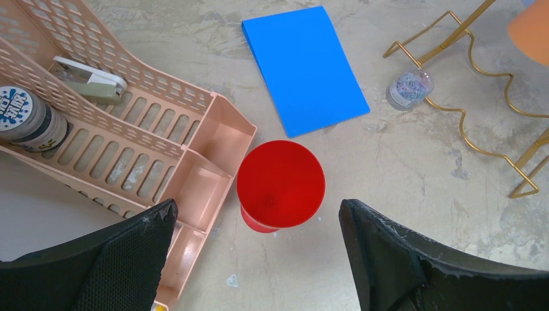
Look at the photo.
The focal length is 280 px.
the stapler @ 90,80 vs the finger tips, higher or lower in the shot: Higher.
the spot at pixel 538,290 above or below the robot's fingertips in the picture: Below.
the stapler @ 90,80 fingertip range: 38.6 centimeters.
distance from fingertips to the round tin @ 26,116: 34.8 centimeters.
